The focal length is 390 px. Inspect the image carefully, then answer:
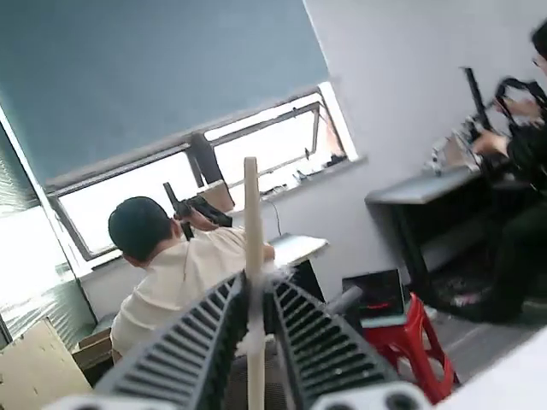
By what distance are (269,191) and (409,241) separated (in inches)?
36.11

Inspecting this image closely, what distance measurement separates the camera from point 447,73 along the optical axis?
2.605 metres

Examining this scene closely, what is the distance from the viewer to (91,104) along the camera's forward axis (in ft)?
6.550

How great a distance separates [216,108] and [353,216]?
112.6 centimetres

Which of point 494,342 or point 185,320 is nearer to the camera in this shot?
point 185,320

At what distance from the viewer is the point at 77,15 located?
1922 millimetres

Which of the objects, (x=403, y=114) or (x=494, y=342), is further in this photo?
(x=403, y=114)

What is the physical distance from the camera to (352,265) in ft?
8.440

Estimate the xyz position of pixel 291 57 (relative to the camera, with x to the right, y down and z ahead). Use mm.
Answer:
(152, -818, 2231)

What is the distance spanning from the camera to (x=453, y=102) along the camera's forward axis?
2636 mm

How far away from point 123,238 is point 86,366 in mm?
787

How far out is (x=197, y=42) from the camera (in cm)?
207.9

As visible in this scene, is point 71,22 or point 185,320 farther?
point 71,22

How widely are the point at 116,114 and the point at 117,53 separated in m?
0.303

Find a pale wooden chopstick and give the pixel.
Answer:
(251, 205)

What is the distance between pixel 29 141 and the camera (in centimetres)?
195.8

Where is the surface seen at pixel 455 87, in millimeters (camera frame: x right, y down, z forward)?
(1288, -760, 2628)

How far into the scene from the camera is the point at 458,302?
83.74 inches
